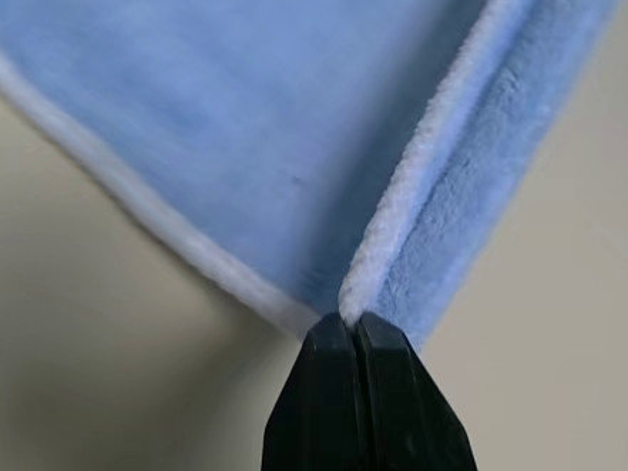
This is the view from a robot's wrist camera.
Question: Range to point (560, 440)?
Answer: 20.4 cm

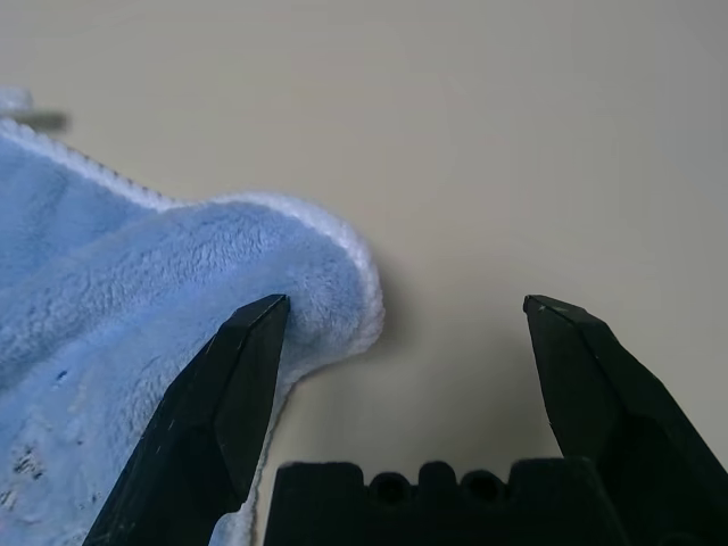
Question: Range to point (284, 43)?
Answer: 18.6 cm

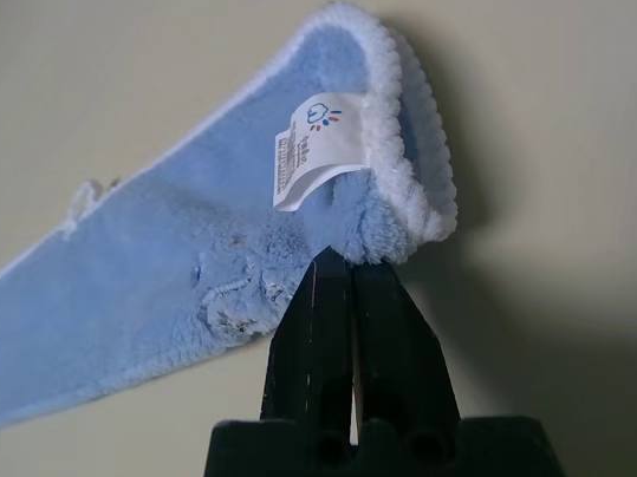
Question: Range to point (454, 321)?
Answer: 14.0 cm

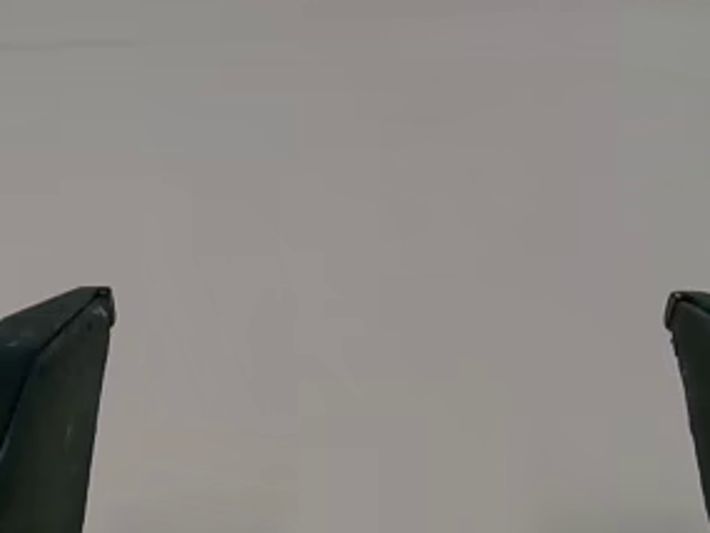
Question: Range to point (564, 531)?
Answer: 19.7 cm

